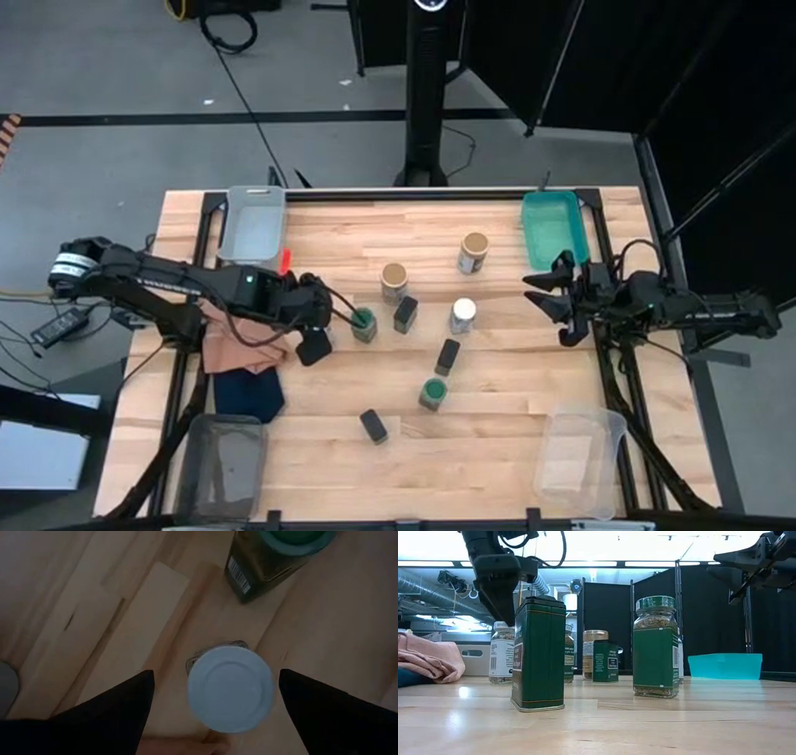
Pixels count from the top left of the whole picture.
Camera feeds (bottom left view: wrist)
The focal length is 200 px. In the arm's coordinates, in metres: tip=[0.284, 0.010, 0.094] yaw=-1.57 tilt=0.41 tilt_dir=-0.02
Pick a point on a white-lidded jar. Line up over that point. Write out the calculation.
White-lidded jar: at (230, 688)
Going straight down, the gripper lands at: (219, 679)
Gap right in the image ≈ 0.004 m
Gap up in the image ≈ -0.003 m
Image right, in the arm's axes = (cos(yaw), sin(yaw)) = (cos(-1.57), sin(-1.57)) = (0.001, -1.000)
Image up, in the arm's axes = (-sin(yaw), cos(yaw)) = (1.000, 0.001)
Move = gap right × image right + gap up × image up = 0.004 × (0.001, -1.000) + (-0.003) × (1.000, 0.001) = (-0.003, -0.004) m
New position = tip + move = (0.284, 0.010) + (-0.003, -0.004) = (0.281, 0.006) m
Length of the move = √((-0.003)² + (-0.004)²) = 0.005 m
Lined up before the move (within 0.02 m)? 0.005 < 0.02, so yes
